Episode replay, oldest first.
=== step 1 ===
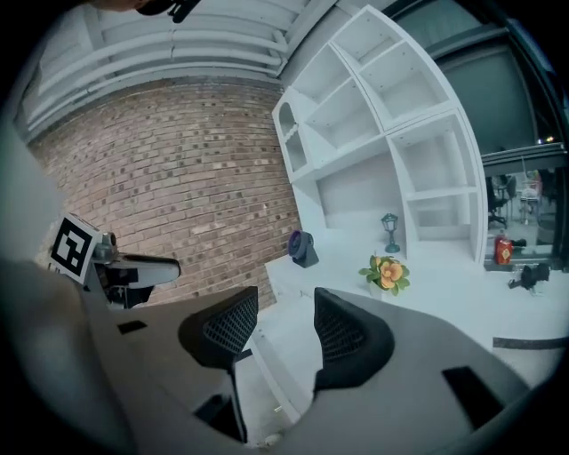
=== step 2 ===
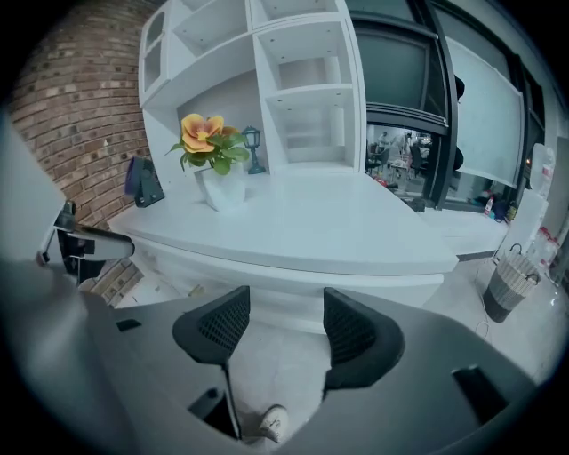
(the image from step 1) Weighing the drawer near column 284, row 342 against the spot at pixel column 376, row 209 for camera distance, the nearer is the drawer near column 284, row 342.
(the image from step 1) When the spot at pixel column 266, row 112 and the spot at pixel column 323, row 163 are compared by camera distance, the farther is the spot at pixel column 266, row 112.
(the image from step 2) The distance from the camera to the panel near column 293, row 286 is 11.3 centimeters.
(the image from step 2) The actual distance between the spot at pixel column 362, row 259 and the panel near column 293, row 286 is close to 6.2 centimeters.
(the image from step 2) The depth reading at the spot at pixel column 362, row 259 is 9.3 centimeters.
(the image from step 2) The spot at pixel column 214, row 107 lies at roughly 58.8 centimeters from the camera.
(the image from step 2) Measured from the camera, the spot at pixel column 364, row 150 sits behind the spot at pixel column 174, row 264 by 19.6 centimeters.
